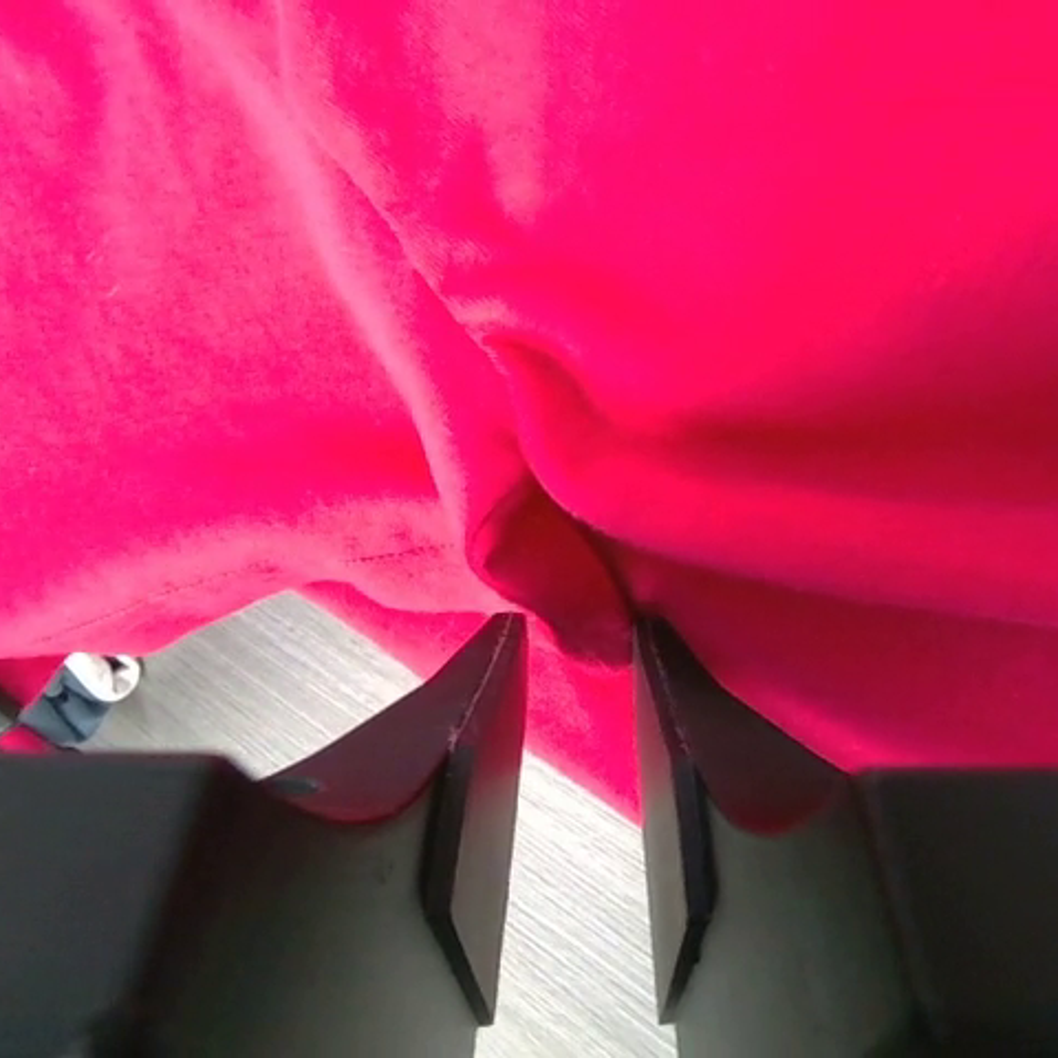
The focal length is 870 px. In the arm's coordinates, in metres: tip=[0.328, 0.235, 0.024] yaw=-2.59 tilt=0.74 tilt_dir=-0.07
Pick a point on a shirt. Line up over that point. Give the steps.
Shirt: at (768, 265)
Spot straight below the gripper: (575, 632)
Offset right in the image ≈ 0.029 m
Offset up in the image ≈ 0.064 m
Image right, in the arm's axes = (cos(yaw), sin(yaw)) = (cos(-2.59), sin(-2.59)) = (-0.852, -0.524)
Image up, in the arm's axes = (-sin(yaw), cos(yaw)) = (0.524, -0.852)
Move = offset right × image right + offset up × image up = 0.029 × (-0.852, -0.524) + 0.064 × (0.524, -0.852) = (0.009, -0.070) m
New position = tip + move = (0.328, 0.235) + (0.009, -0.070) = (0.337, 0.165) m
Distance to move = √(0.009² + (-0.070)²) = 0.071 m
Lined up before the move (within 0.02 m)? 0.071 ≥ 0.02, so no
